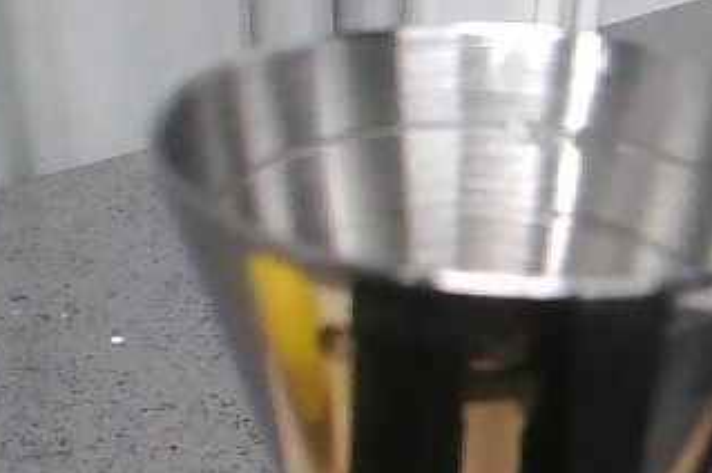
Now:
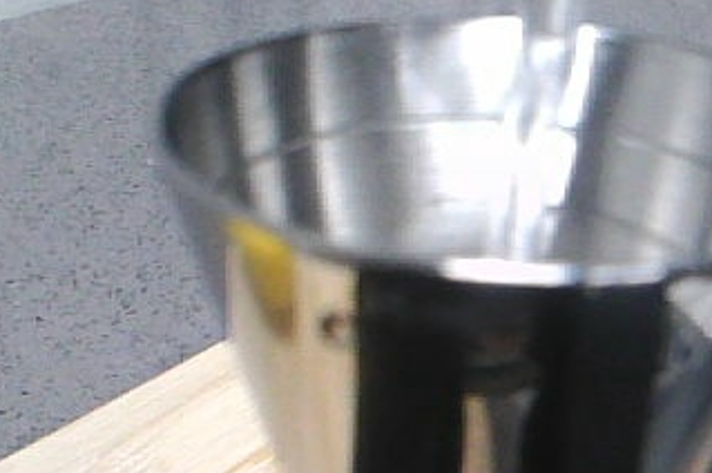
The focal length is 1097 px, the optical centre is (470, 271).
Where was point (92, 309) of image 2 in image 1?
[222, 438]
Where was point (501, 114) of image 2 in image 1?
moved
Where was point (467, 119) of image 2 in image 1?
moved
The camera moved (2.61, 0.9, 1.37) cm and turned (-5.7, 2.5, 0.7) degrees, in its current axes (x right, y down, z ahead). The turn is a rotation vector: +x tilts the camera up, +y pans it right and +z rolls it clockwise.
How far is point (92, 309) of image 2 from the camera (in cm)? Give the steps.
Match in image 1: (222, 438)
Lens distortion: small
Without the rotation = (222, 438) rotated by (5.7, -2.5, -0.7) degrees = (175, 332)
Shift in x = 175 - 92 = 83 px
Pixels from centre = 175 - 470 = -295 px
Depth = (focal length * move right - pixels from centre * move ahead) / shift = (1097 * 2.61 - (-295) * 1.37) / 83 = (2863.17 - (-404.15)) / 83 = 3267.32 / 83 = 39.4 cm
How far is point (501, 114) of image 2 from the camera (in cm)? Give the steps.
Match in image 1: it moved, so can't triangulate
Estimated depth ~ 11.1 cm
